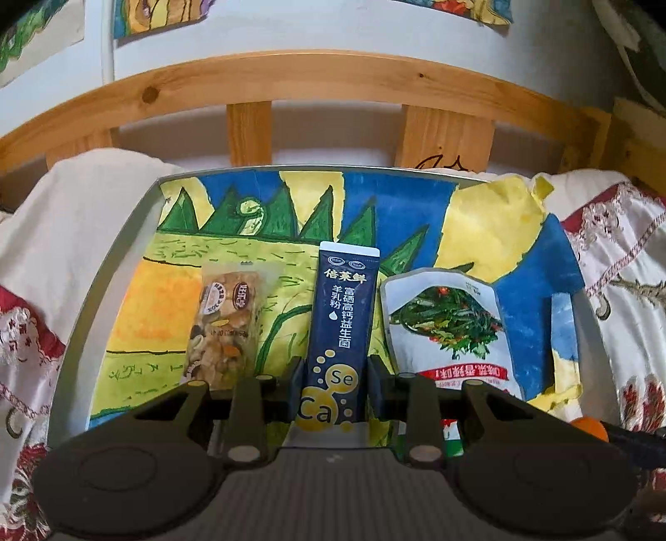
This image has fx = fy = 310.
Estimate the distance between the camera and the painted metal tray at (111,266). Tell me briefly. I'd say 7.8 inches.
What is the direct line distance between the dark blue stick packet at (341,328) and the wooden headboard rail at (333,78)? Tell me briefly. Just about 9.8 inches.
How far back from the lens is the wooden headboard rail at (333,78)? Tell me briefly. Depth: 10.5 inches.
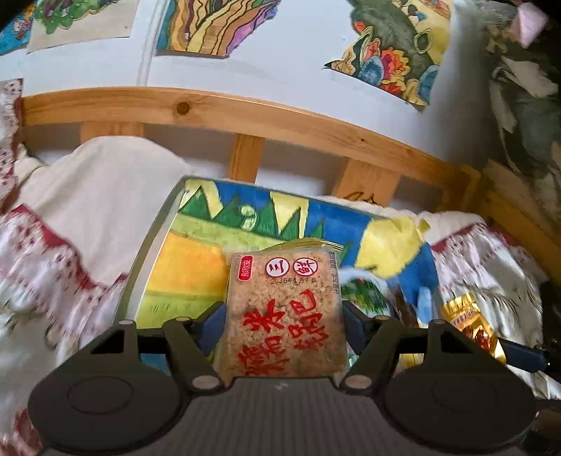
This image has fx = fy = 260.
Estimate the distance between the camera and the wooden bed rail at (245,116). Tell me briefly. I'd say 13.4 inches.
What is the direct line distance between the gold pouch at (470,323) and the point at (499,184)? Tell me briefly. Just about 19.9 inches.
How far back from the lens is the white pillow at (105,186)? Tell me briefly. Depth: 10.5 inches.
